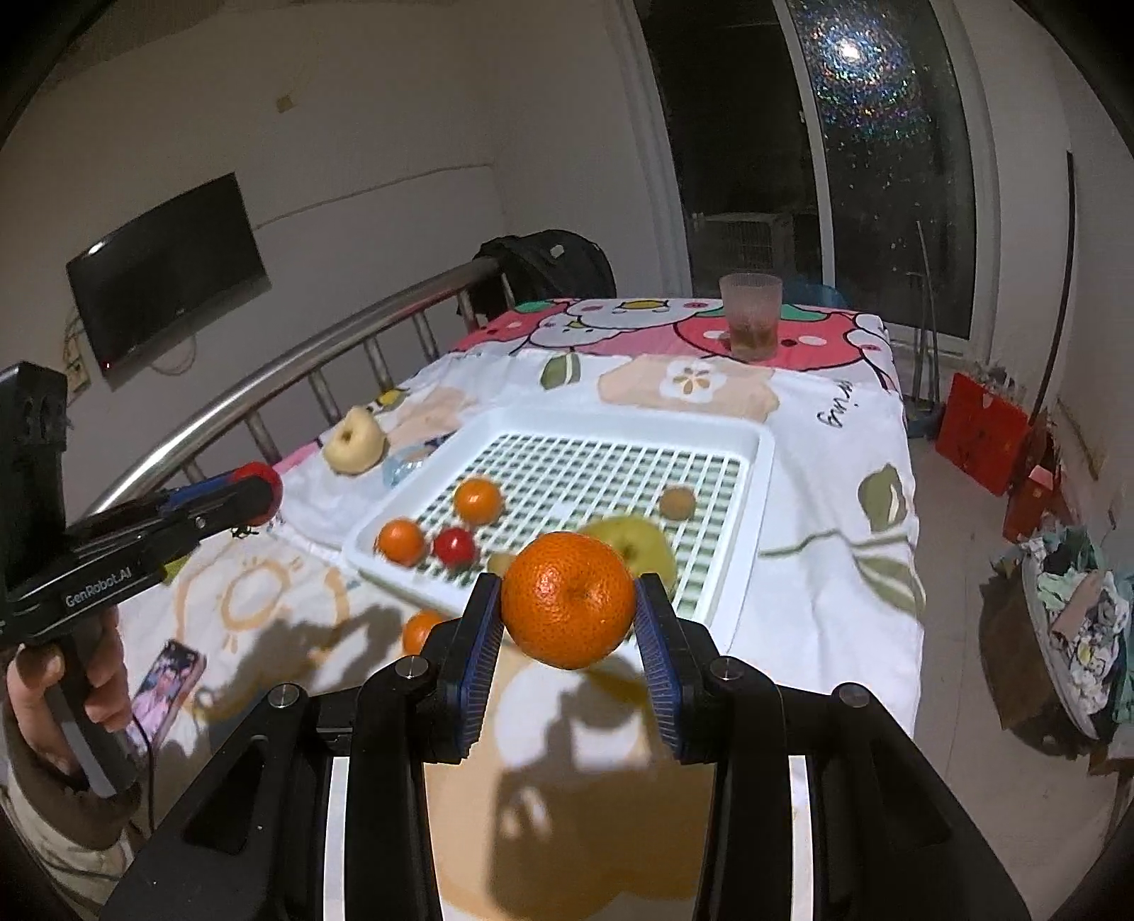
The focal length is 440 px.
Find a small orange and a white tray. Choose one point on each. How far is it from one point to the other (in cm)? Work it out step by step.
Small orange: at (478, 500), depth ≈ 35.3 cm
White tray: at (565, 468), depth ≈ 40.9 cm
Offset across the image ≈ 7.6 cm
Depth offset = 40.9 - 35.3 = 5.6 cm
Straight-line distance = √(offset across the image² + depth offset²) = √(7.6² + 5.6²) = 9.4 cm
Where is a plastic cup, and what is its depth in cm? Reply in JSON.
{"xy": [753, 295], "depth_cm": 49.4}
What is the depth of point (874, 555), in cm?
25.1
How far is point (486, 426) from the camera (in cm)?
48.8
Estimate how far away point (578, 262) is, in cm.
109.7
